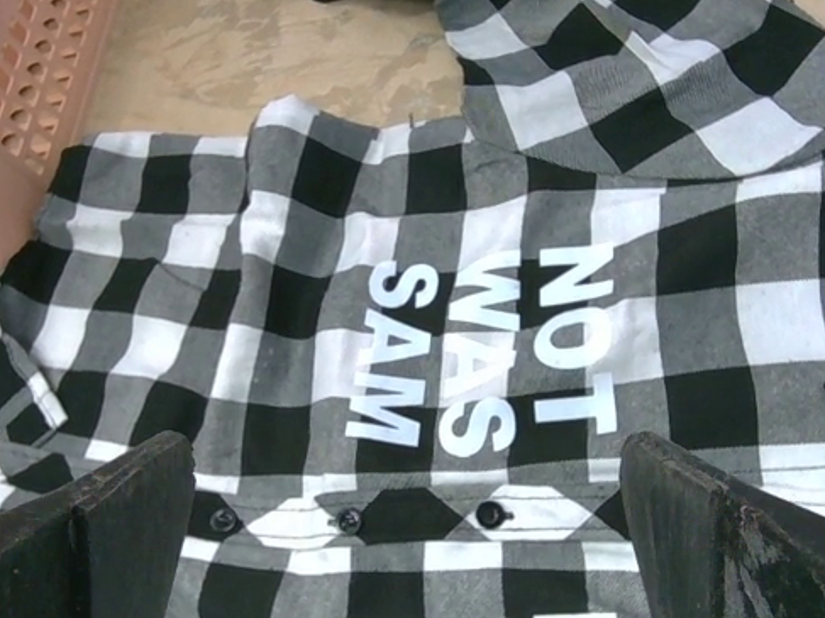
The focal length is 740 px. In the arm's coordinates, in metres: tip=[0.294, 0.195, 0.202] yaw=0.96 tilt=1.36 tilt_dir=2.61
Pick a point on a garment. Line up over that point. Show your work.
Garment: pixel (407, 309)
Where the gripper would land: (552, 592)
Error right in the picture ≈ -0.064 m
Error up in the picture ≈ 0.147 m
Picture right, in the arm's axes = (cos(yaw), sin(yaw)) = (cos(0.96), sin(0.96)) = (0.574, 0.819)
Picture up, in the arm's axes = (-sin(yaw), cos(yaw)) = (-0.819, 0.574)
Move = error right × picture right + error up × picture up = -0.064 × (0.574, 0.819) + 0.147 × (-0.819, 0.574) = (-0.157, 0.032) m
New position = tip + move = (0.294, 0.195) + (-0.157, 0.032) = (0.137, 0.227) m
Length of the move = √((-0.157)² + 0.032²) = 0.160 m
Already lined up (within 0.02 m)? 0.160 ≥ 0.02, so no
